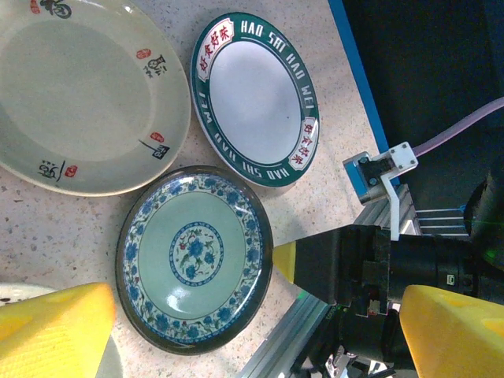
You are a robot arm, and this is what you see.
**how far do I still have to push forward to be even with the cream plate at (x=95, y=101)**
Looks like 156 mm.

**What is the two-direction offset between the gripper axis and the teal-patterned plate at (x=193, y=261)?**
The gripper should go 53 mm left and 100 mm down.

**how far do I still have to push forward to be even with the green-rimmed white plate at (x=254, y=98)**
Looks like 269 mm.

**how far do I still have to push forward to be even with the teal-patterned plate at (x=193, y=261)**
Looks like 134 mm.

